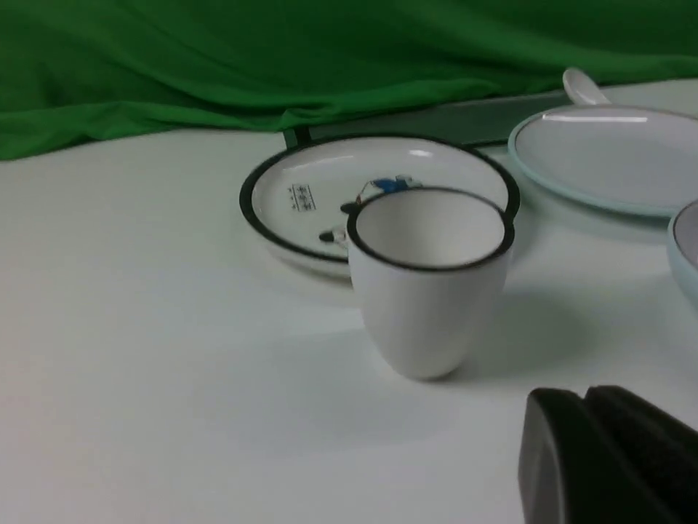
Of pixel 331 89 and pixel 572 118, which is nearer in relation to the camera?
pixel 572 118

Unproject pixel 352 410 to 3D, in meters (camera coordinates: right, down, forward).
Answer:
(0.002, 0.072, 0.315)

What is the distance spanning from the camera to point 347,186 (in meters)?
0.494

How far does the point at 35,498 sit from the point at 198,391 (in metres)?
0.085

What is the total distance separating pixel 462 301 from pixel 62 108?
1.459ft

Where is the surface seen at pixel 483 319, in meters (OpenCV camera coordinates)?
(0.063, 0.027, 0.310)

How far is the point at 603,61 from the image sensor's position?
2.151 ft

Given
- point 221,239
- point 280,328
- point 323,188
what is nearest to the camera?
point 280,328

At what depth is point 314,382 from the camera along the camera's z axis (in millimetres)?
331

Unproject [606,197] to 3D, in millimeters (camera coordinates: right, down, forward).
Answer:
(171, -43, 448)

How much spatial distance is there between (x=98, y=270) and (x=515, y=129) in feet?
1.104

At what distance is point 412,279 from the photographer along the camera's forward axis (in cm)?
28.0

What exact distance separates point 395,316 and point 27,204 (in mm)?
338

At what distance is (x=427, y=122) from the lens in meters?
0.603

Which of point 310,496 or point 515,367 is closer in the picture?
point 310,496

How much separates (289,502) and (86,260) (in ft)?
0.779

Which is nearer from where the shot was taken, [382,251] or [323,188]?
[382,251]

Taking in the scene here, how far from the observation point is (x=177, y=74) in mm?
593

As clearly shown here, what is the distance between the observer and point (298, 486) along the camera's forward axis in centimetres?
27.9

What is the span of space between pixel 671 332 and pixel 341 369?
17.9 cm

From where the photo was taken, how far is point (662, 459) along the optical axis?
0.093 m

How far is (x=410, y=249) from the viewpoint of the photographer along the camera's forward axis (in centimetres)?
34.4

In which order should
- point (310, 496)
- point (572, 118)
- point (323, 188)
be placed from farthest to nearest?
point (572, 118), point (323, 188), point (310, 496)
